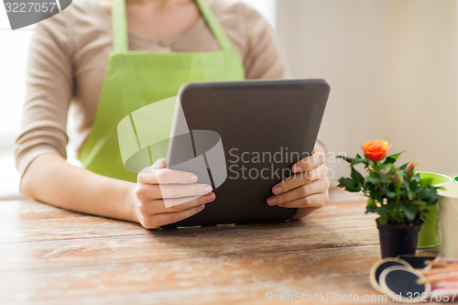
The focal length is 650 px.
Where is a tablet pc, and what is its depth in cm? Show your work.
Location: (245, 142)
Endpoints: (166, 226), (305, 80)
Size in pixels = sqrt((305 - 166)^2 + (226 - 80)^2) = 202 px
Real size ≈ 28.9 cm
Depth = focal length * real size / size in pixels = 650 * 28.9 / 202 = 93.0 cm
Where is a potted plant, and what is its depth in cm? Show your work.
Location: (391, 196)
Endpoints: (365, 142), (414, 254)
Size in pixels = sqrt((414 - 365)^2 + (254 - 142)^2) = 122 px
Real size ≈ 15.9 cm
Depth = focal length * real size / size in pixels = 650 * 15.9 / 122 = 84.7 cm
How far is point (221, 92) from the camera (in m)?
0.875
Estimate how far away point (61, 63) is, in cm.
134.4
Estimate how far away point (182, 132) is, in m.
0.896
